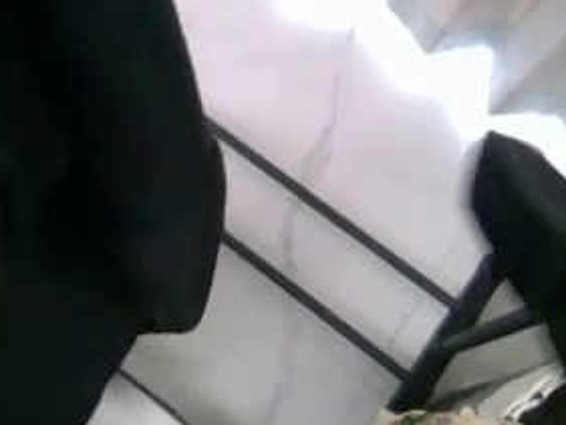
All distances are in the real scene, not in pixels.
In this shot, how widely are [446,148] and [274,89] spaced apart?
319 millimetres

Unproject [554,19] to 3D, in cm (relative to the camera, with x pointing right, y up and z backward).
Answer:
(45.9, 33.3, -115.7)

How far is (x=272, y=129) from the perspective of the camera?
1.139 metres

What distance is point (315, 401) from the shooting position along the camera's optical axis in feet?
3.298

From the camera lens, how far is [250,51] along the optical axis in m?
1.184

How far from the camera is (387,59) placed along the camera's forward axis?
1229 millimetres

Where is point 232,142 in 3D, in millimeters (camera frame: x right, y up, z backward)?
(-90, 122, -1111)

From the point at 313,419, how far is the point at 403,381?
0.151m

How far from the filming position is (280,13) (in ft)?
4.012

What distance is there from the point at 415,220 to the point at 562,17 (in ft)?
1.392

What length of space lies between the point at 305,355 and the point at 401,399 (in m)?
0.152

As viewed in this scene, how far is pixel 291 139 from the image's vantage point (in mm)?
1140

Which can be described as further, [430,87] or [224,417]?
[430,87]

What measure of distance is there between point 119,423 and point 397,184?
0.637 m

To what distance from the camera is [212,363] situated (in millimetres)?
992

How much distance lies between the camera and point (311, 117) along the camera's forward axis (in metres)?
1.161

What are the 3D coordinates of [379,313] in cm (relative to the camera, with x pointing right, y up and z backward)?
(14.6, -15.6, -106.9)

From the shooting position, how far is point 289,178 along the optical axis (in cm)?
111.7

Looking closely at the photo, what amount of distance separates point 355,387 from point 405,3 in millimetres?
730
